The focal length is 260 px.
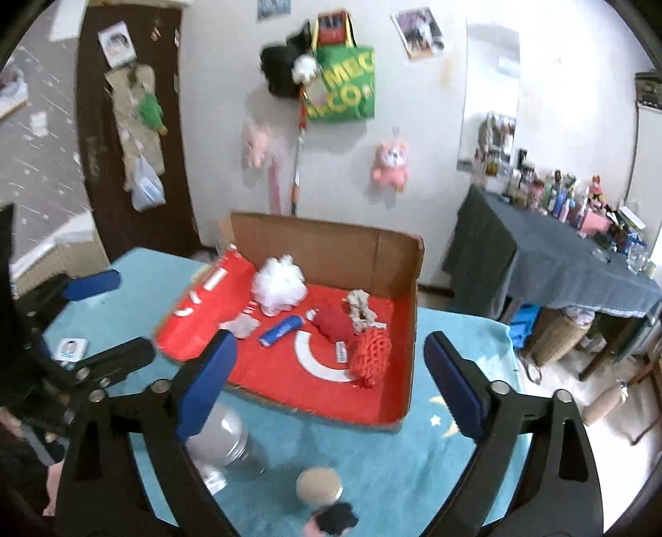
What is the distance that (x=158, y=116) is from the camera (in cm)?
107.0

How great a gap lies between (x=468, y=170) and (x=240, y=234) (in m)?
1.16

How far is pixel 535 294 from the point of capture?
2.102 feet

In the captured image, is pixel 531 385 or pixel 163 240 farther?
pixel 163 240

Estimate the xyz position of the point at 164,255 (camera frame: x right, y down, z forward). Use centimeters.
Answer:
(-44.2, -2.2, 58.7)

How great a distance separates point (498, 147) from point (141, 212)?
205.7cm

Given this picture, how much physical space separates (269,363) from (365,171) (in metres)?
1.16

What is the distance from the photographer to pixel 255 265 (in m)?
0.51

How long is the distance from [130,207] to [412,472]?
1694 mm

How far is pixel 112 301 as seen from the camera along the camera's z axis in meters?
0.42

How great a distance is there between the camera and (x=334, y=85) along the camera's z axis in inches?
35.31

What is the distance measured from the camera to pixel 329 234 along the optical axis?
1.402ft

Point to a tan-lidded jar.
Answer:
(319, 485)

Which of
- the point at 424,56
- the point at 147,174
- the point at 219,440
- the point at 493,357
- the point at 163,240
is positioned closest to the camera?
the point at 219,440

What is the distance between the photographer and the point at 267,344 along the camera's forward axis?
1.180 feet

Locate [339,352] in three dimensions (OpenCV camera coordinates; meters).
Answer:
(0.015, 0.132, 0.364)

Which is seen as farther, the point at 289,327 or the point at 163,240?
the point at 163,240

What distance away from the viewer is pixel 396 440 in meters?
0.25
